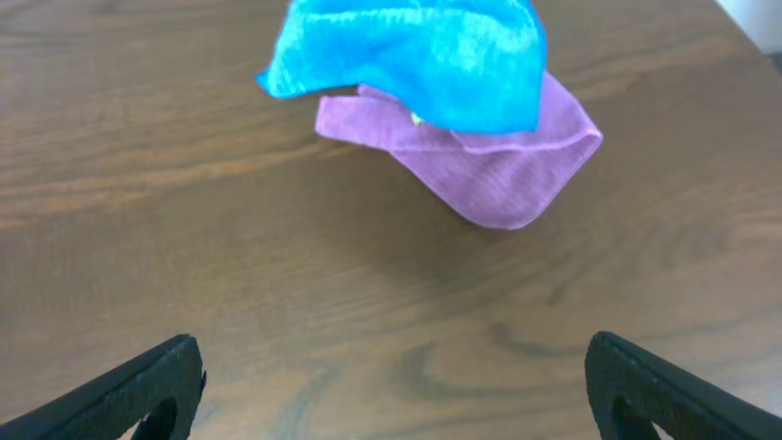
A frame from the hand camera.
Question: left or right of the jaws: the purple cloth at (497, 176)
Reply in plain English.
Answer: Pretty sure it's right.

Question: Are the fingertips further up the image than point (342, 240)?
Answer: No.

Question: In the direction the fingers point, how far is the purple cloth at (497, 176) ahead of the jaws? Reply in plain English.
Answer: 26 centimeters more.

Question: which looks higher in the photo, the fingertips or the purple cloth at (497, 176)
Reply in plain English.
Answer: The purple cloth at (497, 176) is higher in the photo.

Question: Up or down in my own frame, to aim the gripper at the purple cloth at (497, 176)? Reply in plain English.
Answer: It's down in the gripper's frame.

